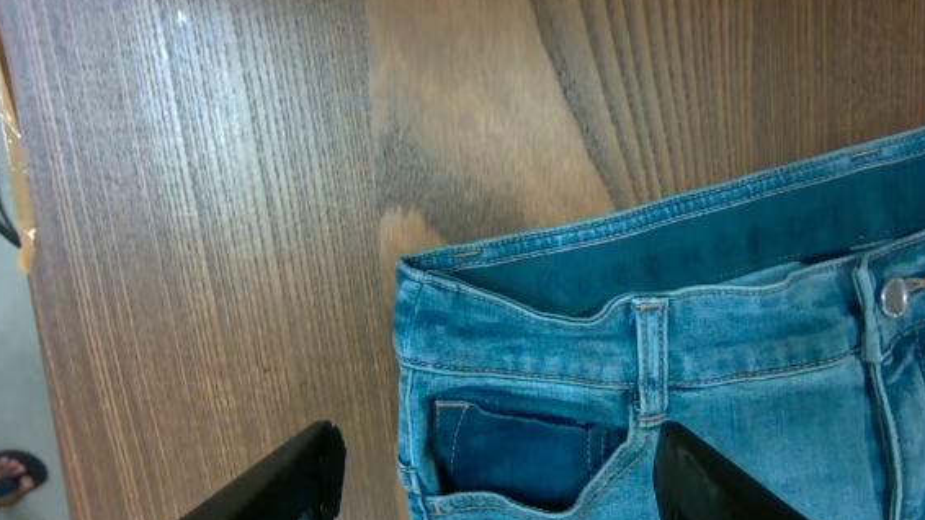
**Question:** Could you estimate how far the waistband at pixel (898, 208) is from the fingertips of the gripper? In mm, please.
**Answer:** 205

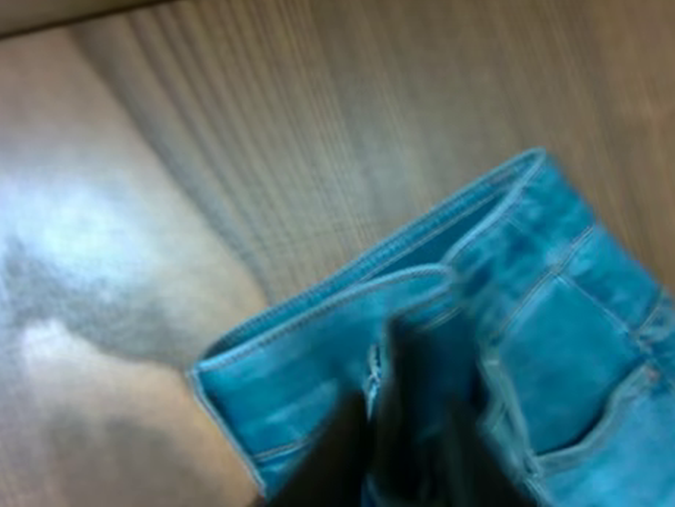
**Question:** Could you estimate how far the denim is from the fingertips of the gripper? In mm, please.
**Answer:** 121

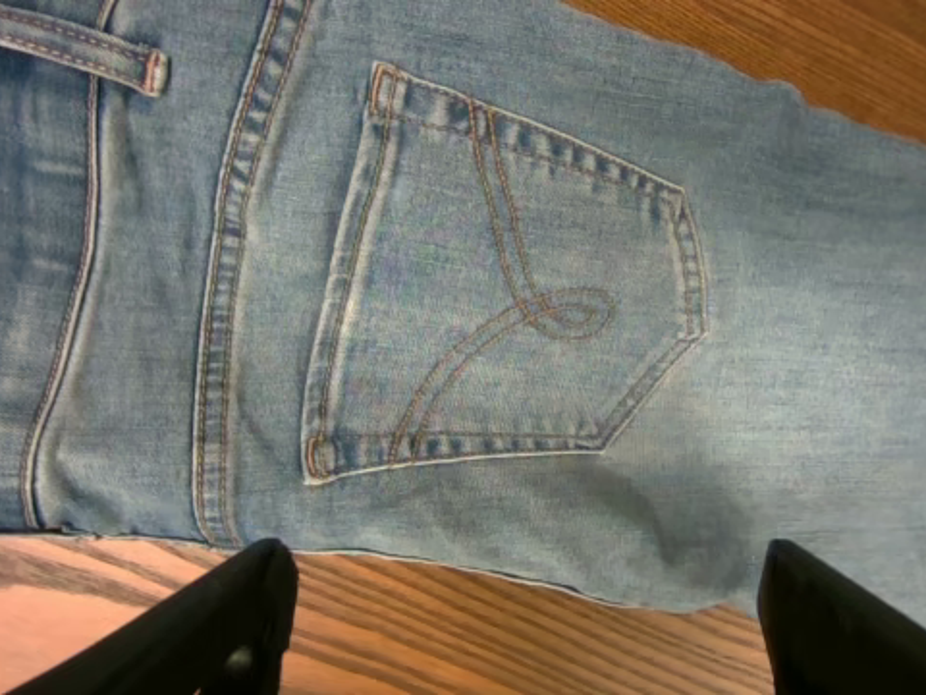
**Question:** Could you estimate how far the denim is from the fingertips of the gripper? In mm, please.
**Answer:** 164

